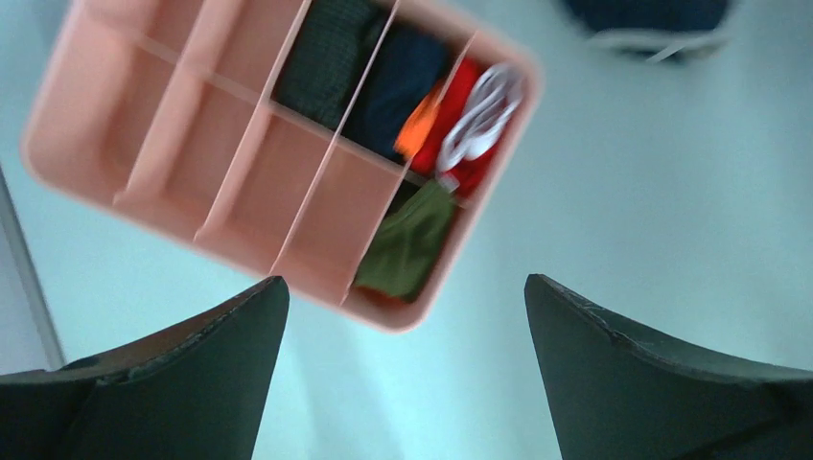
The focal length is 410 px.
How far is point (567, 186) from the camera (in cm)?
41.2
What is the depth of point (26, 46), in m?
0.336
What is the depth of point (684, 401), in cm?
6.3
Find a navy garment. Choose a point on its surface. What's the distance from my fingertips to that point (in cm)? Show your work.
Where the fingertips would meet: at (404, 283), depth ≈ 14.9 cm
Navy garment: at (410, 66), depth ≈ 30.9 cm
Forward = object depth - fingertip depth = 30.9 - 14.9 = 16.0 cm
Right of the fingertips ≈ 0.3 cm
Down from the fingertips ≈ -14.2 cm
Total distance = √(forward² + right² + down²) = √(16.0² + 0.3² + (-14.2)²) = 21.4 cm
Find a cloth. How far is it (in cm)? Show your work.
Position in the image: (396, 265)
Edges: (383, 294), (437, 184)
Apparent size = √((437 - 383)² + (294 - 184)²) = 123 px
Physical size ≈ 10.1 cm
Depth = focal length · physical size / apparent size = 410 · 10.1 / 123 = 33.7 cm
